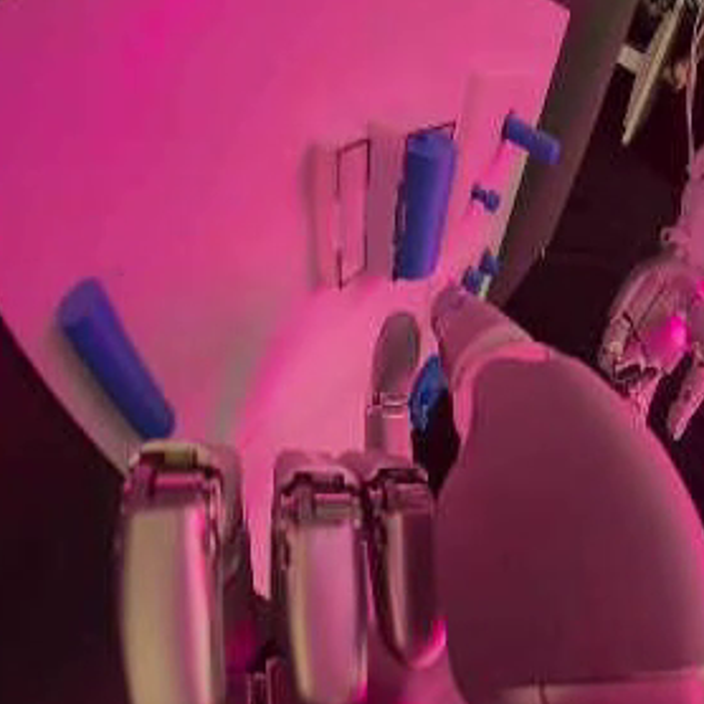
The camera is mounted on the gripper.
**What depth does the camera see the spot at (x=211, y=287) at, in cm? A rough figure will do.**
roughly 13 cm

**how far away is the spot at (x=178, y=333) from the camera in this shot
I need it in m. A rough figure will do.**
roughly 0.12 m

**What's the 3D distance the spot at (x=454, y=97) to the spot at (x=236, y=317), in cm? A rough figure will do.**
roughly 15 cm

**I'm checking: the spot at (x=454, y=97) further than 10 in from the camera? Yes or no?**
no

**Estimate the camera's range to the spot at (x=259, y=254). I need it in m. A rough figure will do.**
roughly 0.14 m

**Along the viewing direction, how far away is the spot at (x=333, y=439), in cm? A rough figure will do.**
roughly 27 cm

